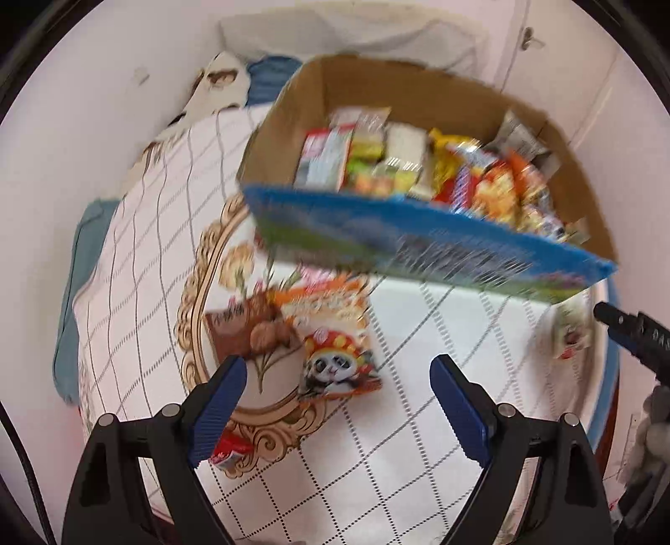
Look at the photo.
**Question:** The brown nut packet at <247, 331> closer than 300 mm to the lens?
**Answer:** Yes.

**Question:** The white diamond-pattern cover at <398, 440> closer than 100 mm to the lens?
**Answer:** No.

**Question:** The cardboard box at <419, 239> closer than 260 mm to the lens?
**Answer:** Yes.

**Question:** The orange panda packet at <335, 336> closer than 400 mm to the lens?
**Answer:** Yes.

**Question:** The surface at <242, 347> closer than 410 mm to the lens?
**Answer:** Yes.

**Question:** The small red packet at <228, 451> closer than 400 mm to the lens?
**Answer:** Yes.

